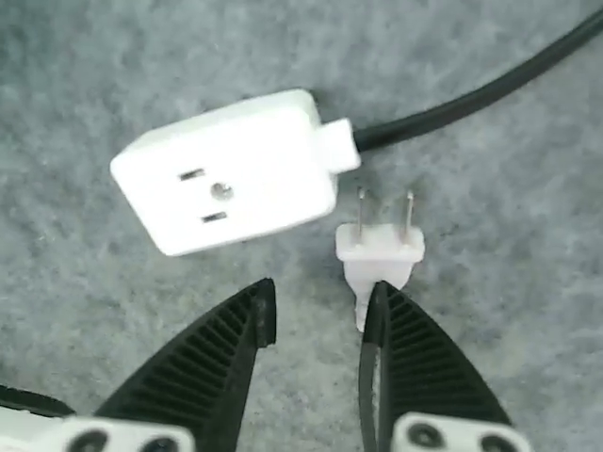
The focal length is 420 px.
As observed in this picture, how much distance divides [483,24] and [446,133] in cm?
2.5

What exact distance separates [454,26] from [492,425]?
82mm

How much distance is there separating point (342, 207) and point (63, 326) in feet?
0.40

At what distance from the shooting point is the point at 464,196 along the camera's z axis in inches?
4.59

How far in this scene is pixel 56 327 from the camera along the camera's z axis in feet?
0.54

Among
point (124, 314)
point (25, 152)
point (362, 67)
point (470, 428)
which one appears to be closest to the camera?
point (470, 428)

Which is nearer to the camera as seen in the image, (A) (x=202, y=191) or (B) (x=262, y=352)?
(A) (x=202, y=191)

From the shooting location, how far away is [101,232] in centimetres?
13.8

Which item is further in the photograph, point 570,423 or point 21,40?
point 570,423

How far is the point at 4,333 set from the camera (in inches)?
6.79

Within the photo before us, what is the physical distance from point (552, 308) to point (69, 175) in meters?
0.15

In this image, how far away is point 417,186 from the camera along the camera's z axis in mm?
117

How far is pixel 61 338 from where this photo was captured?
169 millimetres

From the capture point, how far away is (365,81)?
104mm

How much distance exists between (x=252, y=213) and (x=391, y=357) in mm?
47

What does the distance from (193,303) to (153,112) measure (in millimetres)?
68

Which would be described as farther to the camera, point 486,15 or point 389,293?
point 389,293

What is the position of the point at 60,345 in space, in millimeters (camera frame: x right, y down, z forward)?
(-101, 48, 171)

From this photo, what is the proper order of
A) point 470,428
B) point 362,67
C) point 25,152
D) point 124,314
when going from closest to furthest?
point 470,428, point 362,67, point 25,152, point 124,314

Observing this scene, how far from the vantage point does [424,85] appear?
103 mm

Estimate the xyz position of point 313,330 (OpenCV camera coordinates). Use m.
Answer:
(0.001, 0.037, 0.150)

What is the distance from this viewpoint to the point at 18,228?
0.14 metres

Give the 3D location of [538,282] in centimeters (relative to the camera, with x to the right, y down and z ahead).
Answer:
(6.9, 1.7, 12.8)
